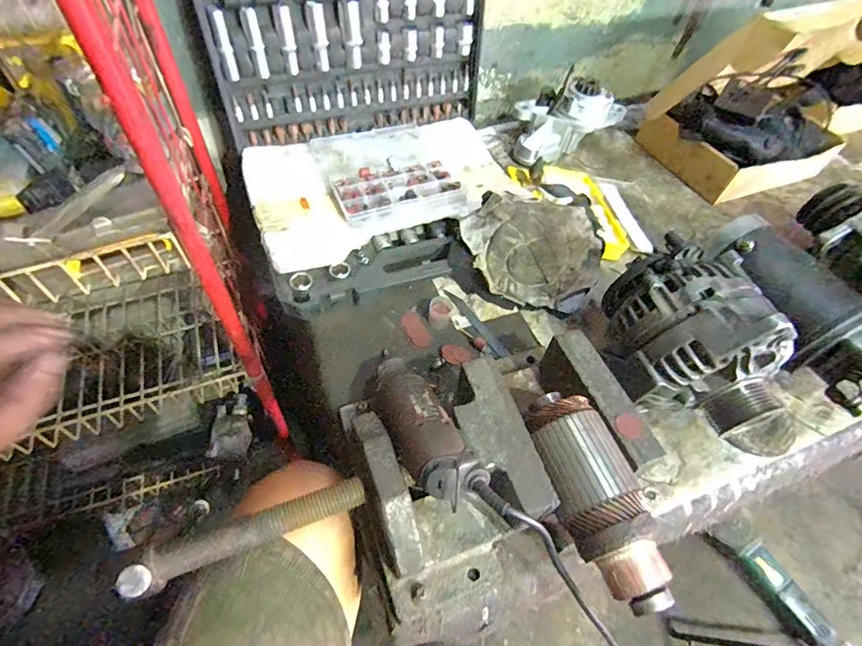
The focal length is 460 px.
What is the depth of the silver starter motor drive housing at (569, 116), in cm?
78.9
